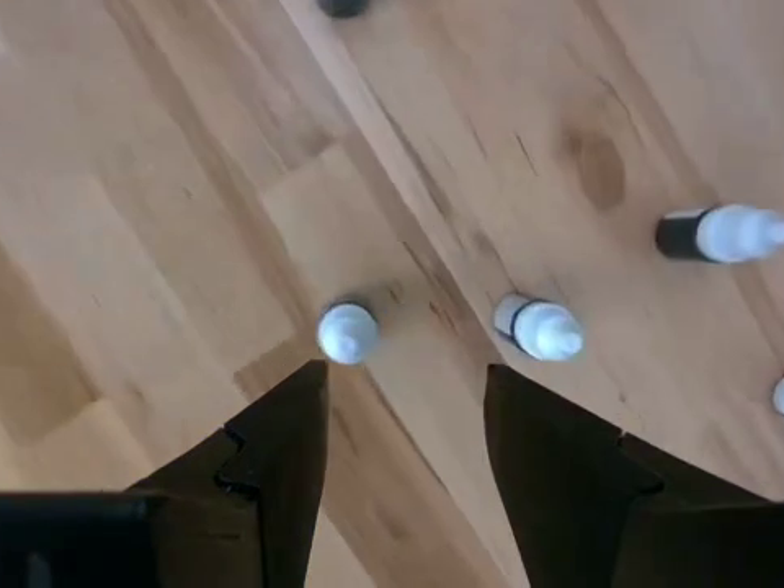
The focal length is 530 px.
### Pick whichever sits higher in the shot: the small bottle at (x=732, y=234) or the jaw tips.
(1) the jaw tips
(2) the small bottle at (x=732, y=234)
2

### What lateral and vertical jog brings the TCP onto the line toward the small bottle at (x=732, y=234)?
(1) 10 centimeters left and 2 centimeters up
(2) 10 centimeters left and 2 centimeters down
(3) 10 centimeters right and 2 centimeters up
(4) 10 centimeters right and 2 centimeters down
3

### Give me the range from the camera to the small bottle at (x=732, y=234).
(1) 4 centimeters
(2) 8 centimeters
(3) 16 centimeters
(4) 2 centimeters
3

